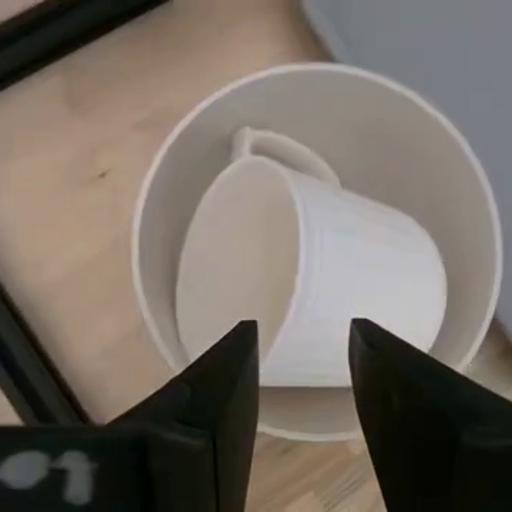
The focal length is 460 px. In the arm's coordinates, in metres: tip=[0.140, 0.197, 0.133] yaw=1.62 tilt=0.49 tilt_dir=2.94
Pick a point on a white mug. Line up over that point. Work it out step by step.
White mug: pixel (316, 290)
Where the gripper would land: (282, 335)
Offset right in the image ~ 0.012 m
Offset up in the image ~ 0.015 m
Image right, in the arm's axes = (cos(yaw), sin(yaw)) = (cos(1.62), sin(1.62)) = (-0.049, 0.999)
Image up, in the arm's axes = (-sin(yaw), cos(yaw)) = (-0.999, -0.049)
Move = offset right * image right + offset up * image up = 0.012 * (-0.049, 0.999) + 0.015 * (-0.999, -0.049) = (-0.016, 0.011) m
Target = tip + move = (0.140, 0.197) + (-0.016, 0.011) = (0.124, 0.208) m
Distance to move = sqrt((-0.016)**2 + 0.011**2) = 0.019 m
Already lined up (within 0.02 m)? 0.019 < 0.02, so yes
